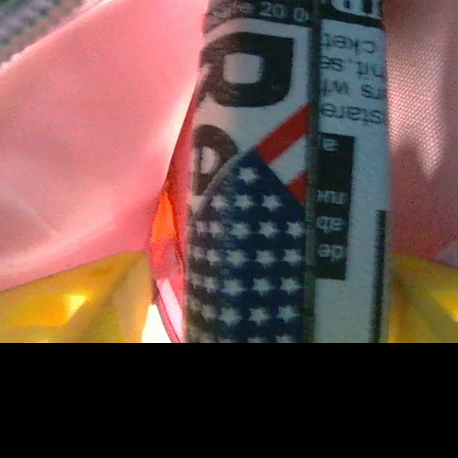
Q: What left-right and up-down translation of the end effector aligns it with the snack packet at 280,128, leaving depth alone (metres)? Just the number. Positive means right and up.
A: (0.003, 0.043)
